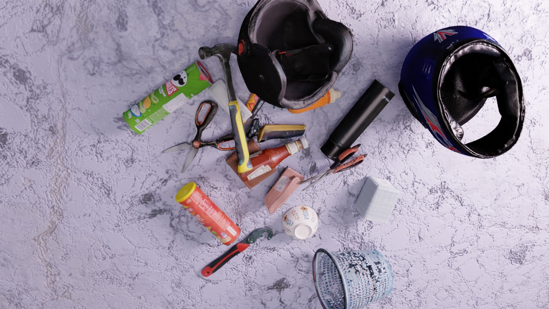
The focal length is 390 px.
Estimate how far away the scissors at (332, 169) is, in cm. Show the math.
Edge pixels: (302, 184), (361, 154)
Physical size parallel to the image plane ≈ 18.8 cm
Size in pixels = sqrt((361 - 302)^2 + (184 - 154)^2) = 66 px
Distance = focal length * physical size / size in pixels = 390 * 18.8 / 66 = 111.1 cm
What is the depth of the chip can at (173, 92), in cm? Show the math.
Edge pixels: (128, 125), (207, 70)
Physical size parallel to the image plane ≈ 24.1 cm
Size in pixels = sqrt((207 - 128)^2 + (125 - 70)^2) = 96 px
Distance = focal length * physical size / size in pixels = 390 * 24.1 / 96 = 97.9 cm
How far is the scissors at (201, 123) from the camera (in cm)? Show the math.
Edge pixels: (213, 101), (181, 172)
Physical size parallel to the image plane ≈ 20.9 cm
Size in pixels = sqrt((213 - 181)^2 + (172 - 101)^2) = 78 px
Distance = focal length * physical size / size in pixels = 390 * 20.9 / 78 = 104.5 cm
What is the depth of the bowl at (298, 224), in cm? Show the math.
Edge pixels: (281, 222), (318, 222)
Physical size parallel to the image plane ≈ 11.3 cm
Size in pixels = 318 - 281 = 37 px
Distance = focal length * physical size / size in pixels = 390 * 11.3 / 37 = 119.1 cm
